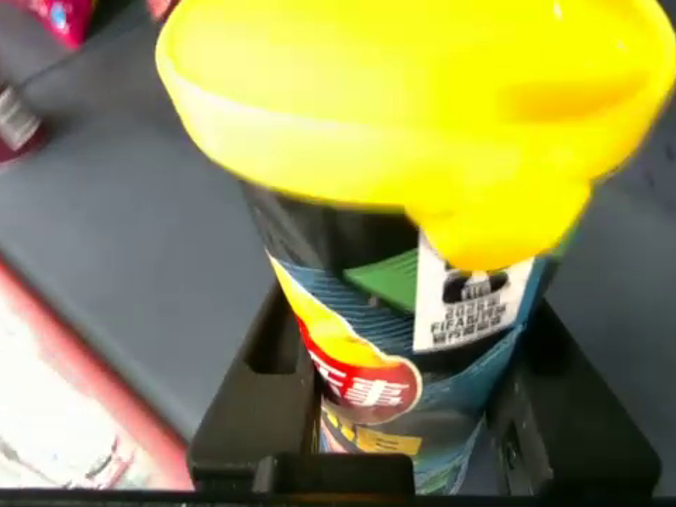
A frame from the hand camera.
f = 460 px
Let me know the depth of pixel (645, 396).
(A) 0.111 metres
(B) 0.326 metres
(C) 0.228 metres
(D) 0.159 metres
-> C
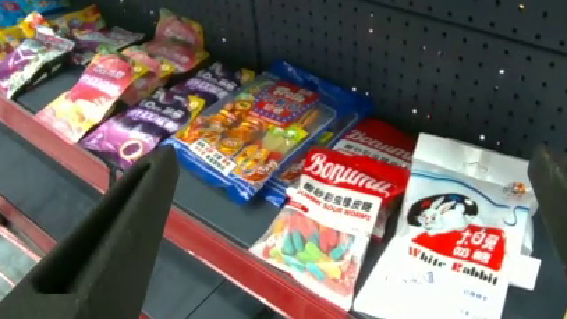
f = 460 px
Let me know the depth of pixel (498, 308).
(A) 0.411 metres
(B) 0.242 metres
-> A
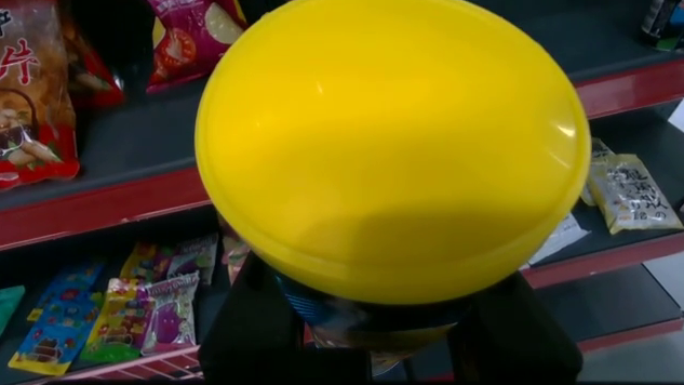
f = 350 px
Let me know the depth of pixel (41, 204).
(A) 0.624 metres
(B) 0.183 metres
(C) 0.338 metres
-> C
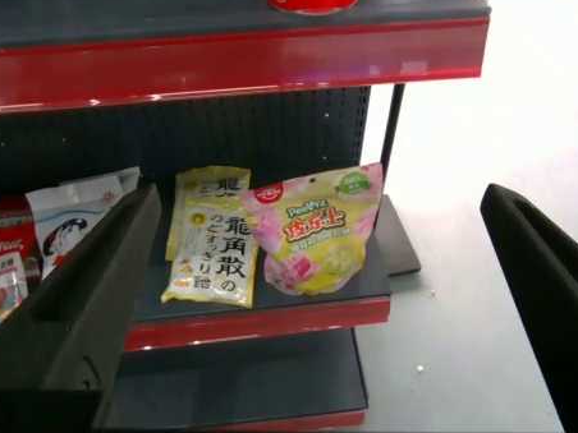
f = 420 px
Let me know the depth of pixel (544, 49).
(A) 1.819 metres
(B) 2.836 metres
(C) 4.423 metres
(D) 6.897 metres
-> A
